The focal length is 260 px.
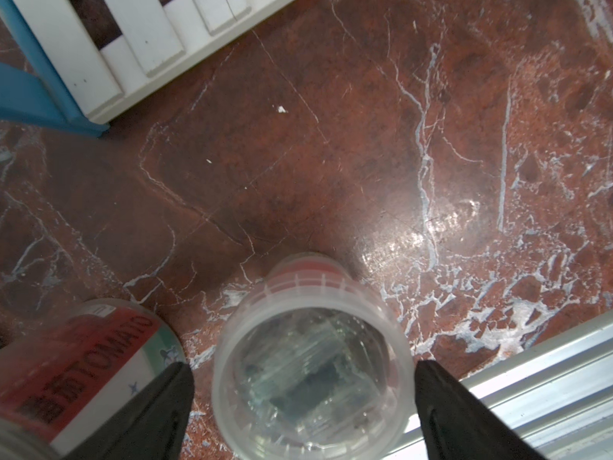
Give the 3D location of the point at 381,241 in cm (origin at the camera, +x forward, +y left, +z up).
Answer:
(14.2, -4.1, -0.6)

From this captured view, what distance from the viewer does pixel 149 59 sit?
0.349 ft

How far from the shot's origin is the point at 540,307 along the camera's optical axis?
15.1 cm

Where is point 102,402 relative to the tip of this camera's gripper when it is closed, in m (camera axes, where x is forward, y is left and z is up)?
(0.003, 0.078, -0.012)

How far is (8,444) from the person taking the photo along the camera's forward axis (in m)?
0.07

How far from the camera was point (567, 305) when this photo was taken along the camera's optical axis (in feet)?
0.50

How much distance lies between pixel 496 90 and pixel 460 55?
0.96 inches

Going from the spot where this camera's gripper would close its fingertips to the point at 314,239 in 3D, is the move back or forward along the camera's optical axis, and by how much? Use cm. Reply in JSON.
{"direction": "forward", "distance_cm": 4.6}

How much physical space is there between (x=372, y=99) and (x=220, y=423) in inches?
5.57

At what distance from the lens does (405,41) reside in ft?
0.41

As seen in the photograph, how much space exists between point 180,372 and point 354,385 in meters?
0.06

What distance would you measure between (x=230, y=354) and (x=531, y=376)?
186 millimetres

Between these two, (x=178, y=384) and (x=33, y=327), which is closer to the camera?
(x=178, y=384)

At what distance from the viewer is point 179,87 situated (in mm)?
125

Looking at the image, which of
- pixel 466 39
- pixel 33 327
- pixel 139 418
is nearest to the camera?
pixel 139 418

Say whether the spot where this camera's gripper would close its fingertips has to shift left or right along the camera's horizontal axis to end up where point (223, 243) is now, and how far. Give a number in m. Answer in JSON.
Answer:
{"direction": "left", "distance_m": 0.044}

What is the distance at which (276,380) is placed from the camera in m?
0.09

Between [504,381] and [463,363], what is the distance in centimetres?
3.0

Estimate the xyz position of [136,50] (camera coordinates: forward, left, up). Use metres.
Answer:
(0.106, 0.071, 0.070)

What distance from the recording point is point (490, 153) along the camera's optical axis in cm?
13.4

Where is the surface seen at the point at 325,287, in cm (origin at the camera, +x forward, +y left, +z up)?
(8.1, -0.6, -1.7)

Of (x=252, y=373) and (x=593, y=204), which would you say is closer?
(x=252, y=373)

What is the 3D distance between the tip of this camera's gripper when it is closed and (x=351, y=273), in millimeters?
63

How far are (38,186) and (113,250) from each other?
1.88 inches

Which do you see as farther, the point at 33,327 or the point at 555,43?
the point at 33,327

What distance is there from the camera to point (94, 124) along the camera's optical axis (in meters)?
0.12

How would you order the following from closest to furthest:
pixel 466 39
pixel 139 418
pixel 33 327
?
pixel 139 418 < pixel 466 39 < pixel 33 327
